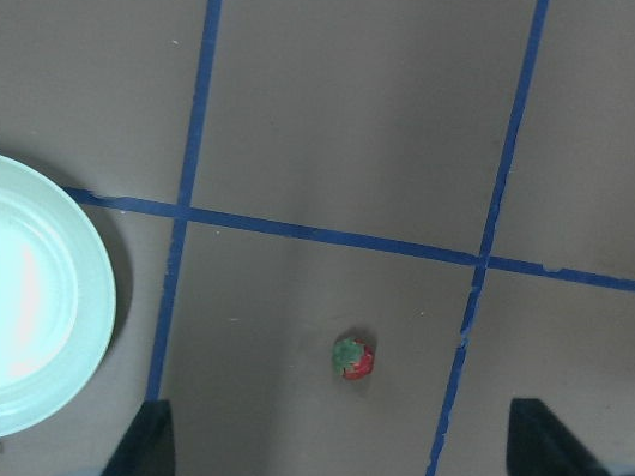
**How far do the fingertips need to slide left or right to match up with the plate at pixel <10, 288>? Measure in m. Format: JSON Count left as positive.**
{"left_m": 0.198}

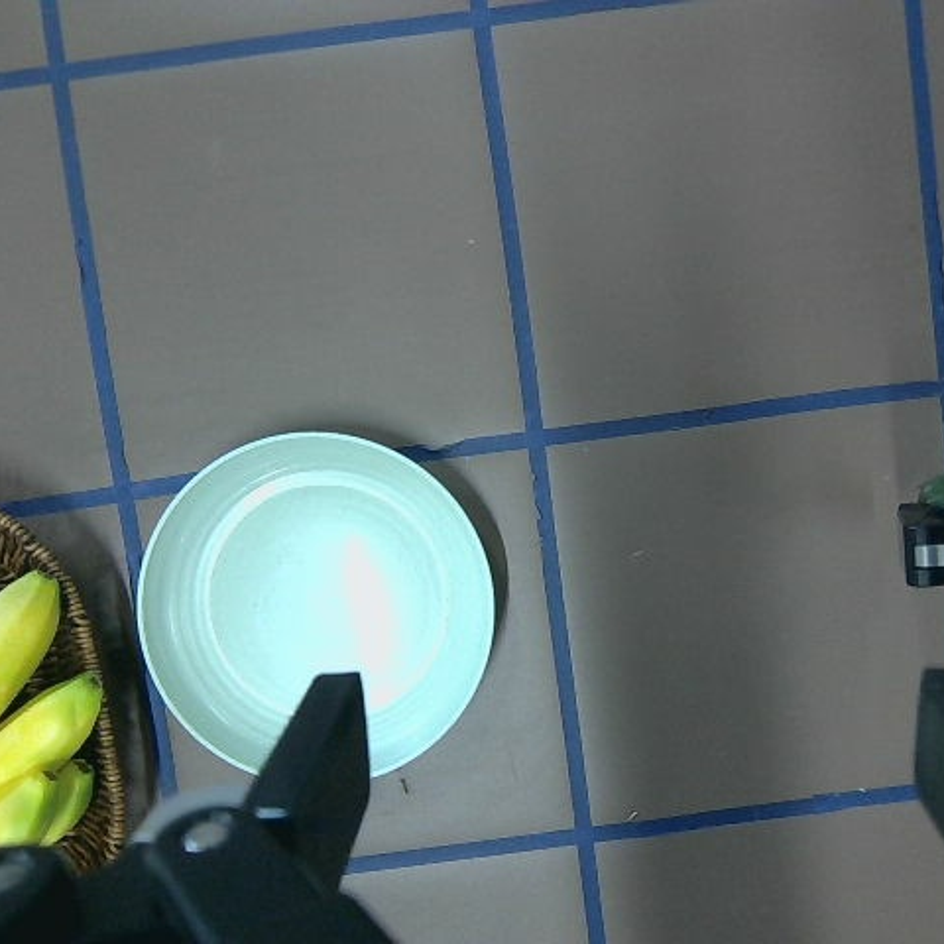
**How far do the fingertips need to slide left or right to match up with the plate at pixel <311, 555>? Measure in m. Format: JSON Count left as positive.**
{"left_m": 0.168}

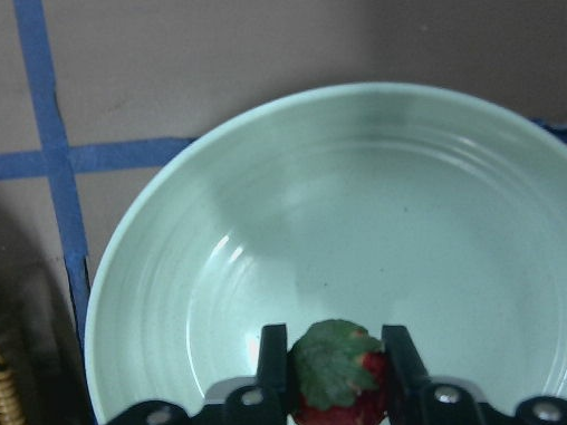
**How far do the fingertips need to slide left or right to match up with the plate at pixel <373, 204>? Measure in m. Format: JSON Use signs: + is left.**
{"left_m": -0.014}

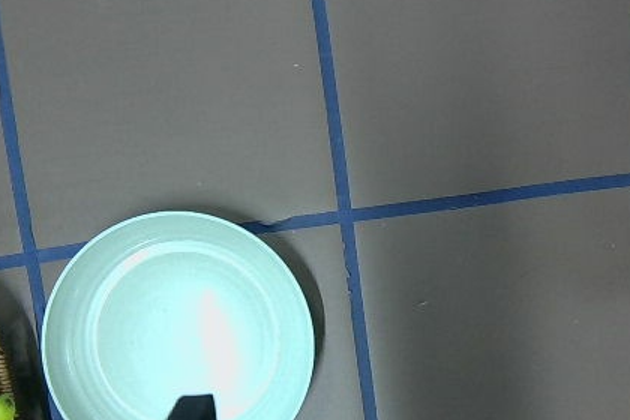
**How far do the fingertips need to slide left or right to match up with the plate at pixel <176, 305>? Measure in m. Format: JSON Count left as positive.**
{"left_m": 0.168}

